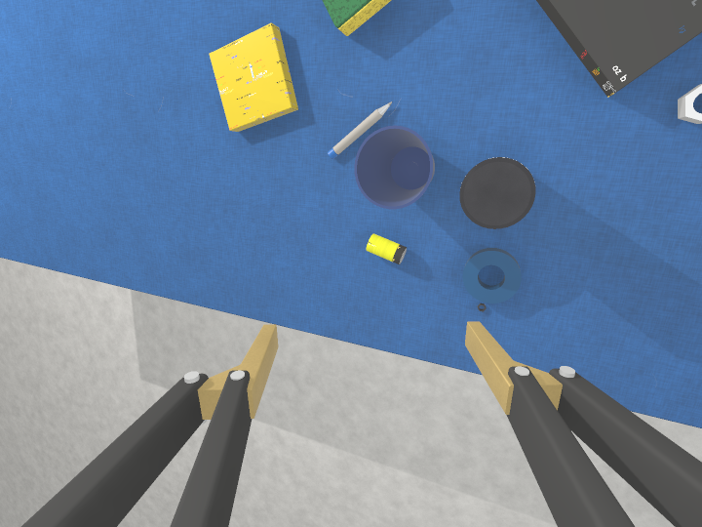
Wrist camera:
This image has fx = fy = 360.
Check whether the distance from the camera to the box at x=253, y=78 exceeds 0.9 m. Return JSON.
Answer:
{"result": false}
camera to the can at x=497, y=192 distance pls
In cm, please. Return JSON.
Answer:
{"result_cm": 34}
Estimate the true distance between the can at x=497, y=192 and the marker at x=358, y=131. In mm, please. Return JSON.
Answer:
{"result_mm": 219}
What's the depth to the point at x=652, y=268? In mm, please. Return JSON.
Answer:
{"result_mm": 408}
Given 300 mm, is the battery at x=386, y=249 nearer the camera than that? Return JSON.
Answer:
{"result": false}
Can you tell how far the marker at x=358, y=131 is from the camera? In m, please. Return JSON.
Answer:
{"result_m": 0.48}
